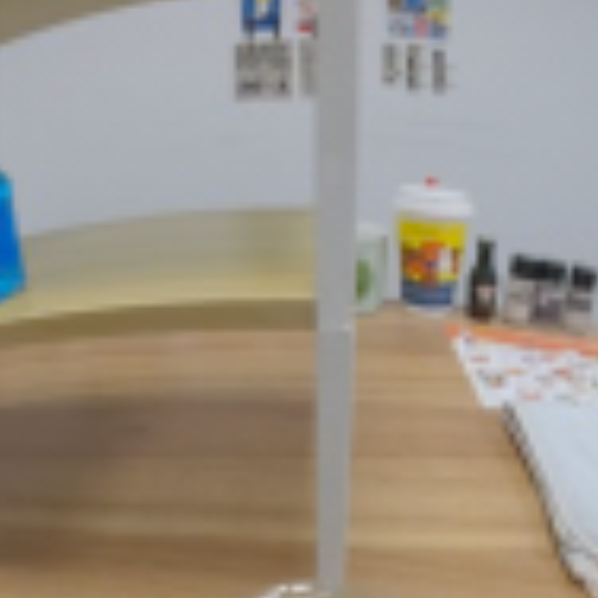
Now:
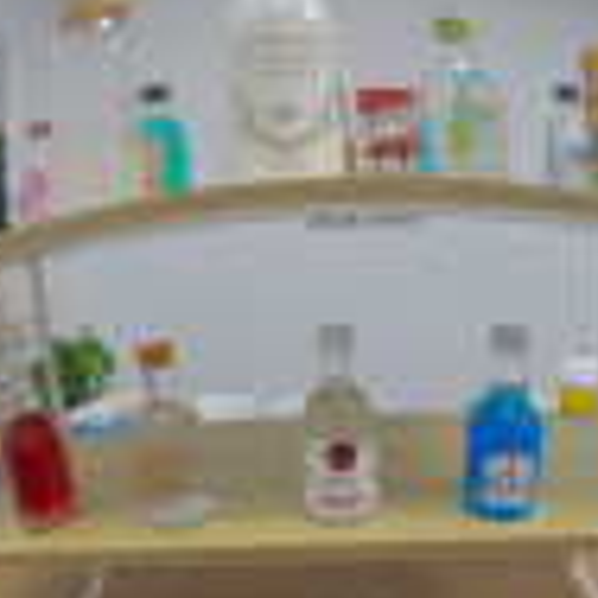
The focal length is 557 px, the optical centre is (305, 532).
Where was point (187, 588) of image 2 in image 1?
out of view
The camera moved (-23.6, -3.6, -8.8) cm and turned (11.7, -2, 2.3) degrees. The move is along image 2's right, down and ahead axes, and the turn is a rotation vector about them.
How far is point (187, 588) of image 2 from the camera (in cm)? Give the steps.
Same point in image 1: out of view, so can't triangulate
Estimated depth ≈ 52.1 cm
